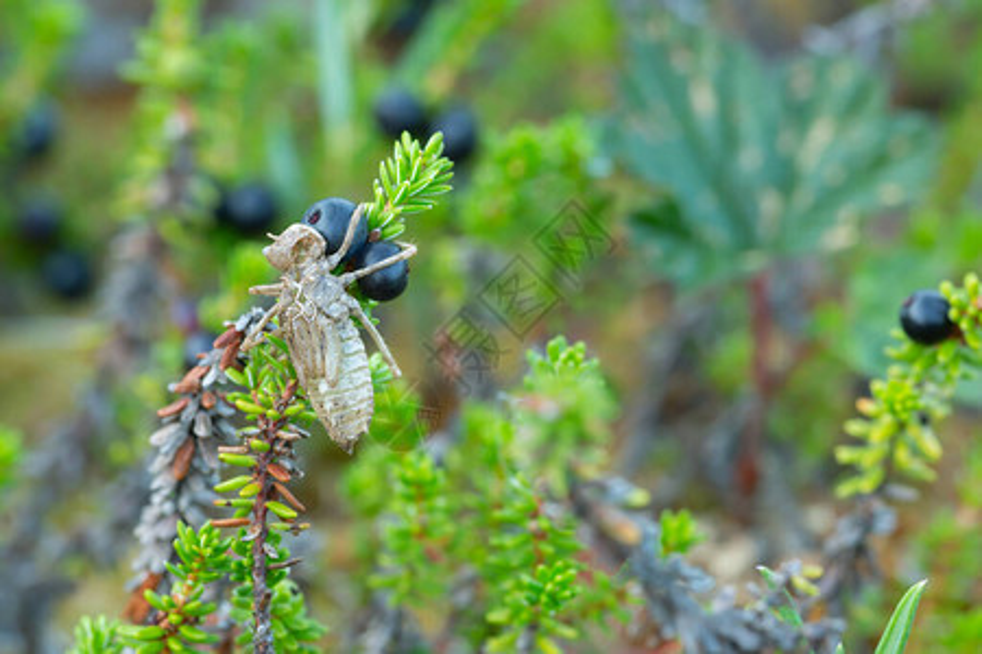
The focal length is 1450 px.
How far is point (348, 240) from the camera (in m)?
0.135
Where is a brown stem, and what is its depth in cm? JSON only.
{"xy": [758, 386], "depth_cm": 23.3}
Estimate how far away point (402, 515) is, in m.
0.166
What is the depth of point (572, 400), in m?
0.175
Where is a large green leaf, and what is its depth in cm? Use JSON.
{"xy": [760, 144], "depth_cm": 24.6}
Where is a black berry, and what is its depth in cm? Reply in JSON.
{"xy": [337, 225], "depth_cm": 13.6}
